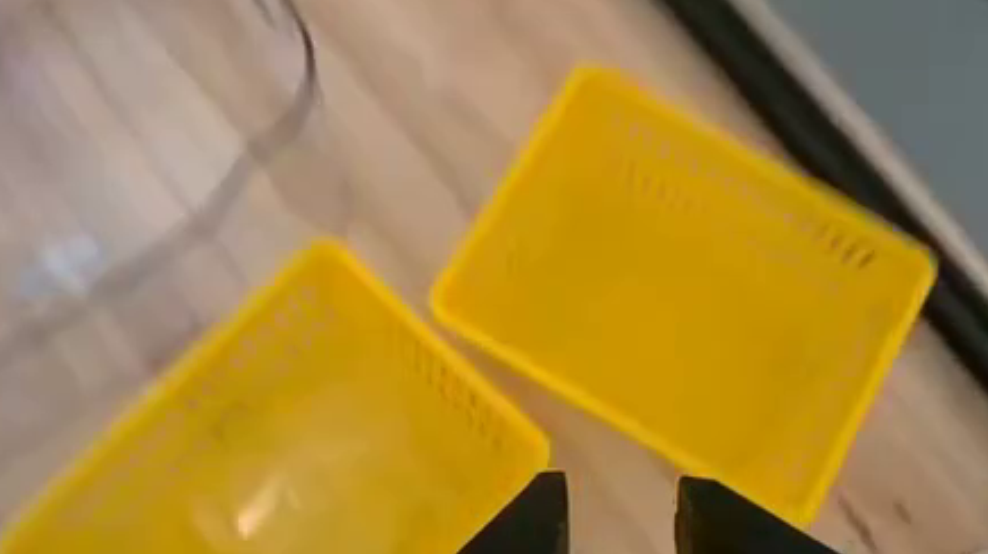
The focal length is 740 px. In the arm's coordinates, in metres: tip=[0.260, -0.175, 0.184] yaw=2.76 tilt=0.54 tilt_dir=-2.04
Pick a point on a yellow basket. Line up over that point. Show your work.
Yellow basket: pixel (680, 284)
Going straight down, the gripper lands at: (560, 502)
Gap right in the image ≈ 0.052 m
Gap up in the image ≈ 0.094 m
Image right, in the arm's axes = (cos(yaw), sin(yaw)) = (cos(2.76), sin(2.76)) = (-0.928, 0.372)
Image up, in the arm's axes = (-sin(yaw), cos(yaw)) = (-0.372, -0.928)
Move = gap right * image right + gap up * image up = 0.052 * (-0.928, 0.372) + 0.094 * (-0.372, -0.928) = (-0.083, -0.068) m
New position = tip + move = (0.260, -0.175) + (-0.083, -0.068) = (0.177, -0.243) m
Length of the move = sqrt((-0.083)^2 + (-0.068)^2) = 0.107 m
Lined up already (within 0.02 m)? 0.107 >= 0.02, so no
